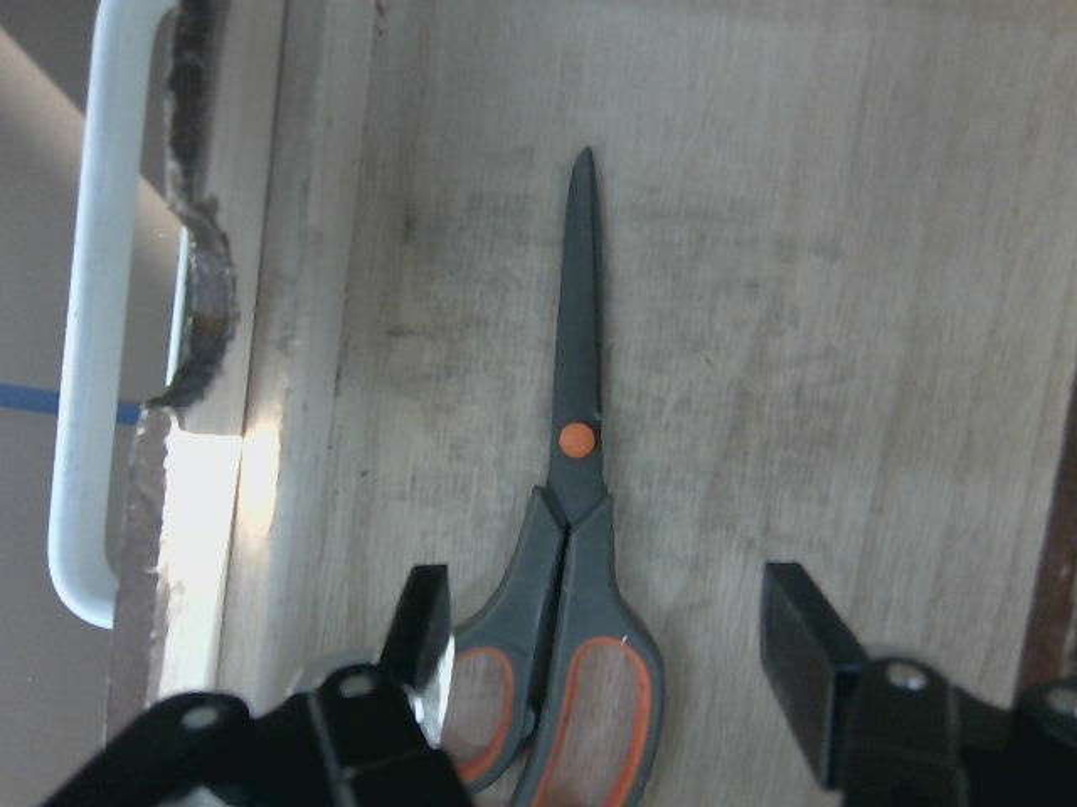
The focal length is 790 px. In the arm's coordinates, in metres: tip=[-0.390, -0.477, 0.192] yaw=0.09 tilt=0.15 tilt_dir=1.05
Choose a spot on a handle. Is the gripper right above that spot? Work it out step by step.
Handle: at (76, 496)
Where the gripper would land: (580, 523)
Error right in the image ≈ -0.125 m
Error up in the image ≈ 0.014 m
Image right, in the arm's axes = (cos(yaw), sin(yaw)) = (cos(0.09), sin(0.09)) = (0.996, 0.090)
Image up, in the arm's axes = (-sin(yaw), cos(yaw)) = (-0.090, 0.996)
Move = error right × image right + error up × image up = -0.125 × (0.996, 0.090) + 0.014 × (-0.090, 0.996) = (-0.126, 0.003) m
Target = tip + move = (-0.390, -0.477) + (-0.126, 0.003) = (-0.516, -0.474) m
Length of the move = √((-0.126)² + 0.003²) = 0.126 m
Lined up (within 0.02 m)? 0.126 ≥ 0.02, so no
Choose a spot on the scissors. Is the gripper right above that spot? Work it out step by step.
Scissors: at (556, 609)
Where the gripper would land: (580, 523)
Error right in the image ≈ -0.007 m
Error up in the image ≈ -0.025 m
Image right, in the arm's axes = (cos(yaw), sin(yaw)) = (cos(0.09), sin(0.09)) = (0.996, 0.090)
Image up, in the arm's axes = (-sin(yaw), cos(yaw)) = (-0.090, 0.996)
Move = error right × image right + error up × image up = -0.007 × (0.996, 0.090) + (-0.025) × (-0.090, 0.996) = (-0.005, -0.026) m
Target = tip + move = (-0.390, -0.477) + (-0.005, -0.026) = (-0.395, -0.503) m
Length of the move = √((-0.005)² + (-0.026)²) = 0.026 m
Lined up (within 0.02 m)? 0.026 ≥ 0.02, so no
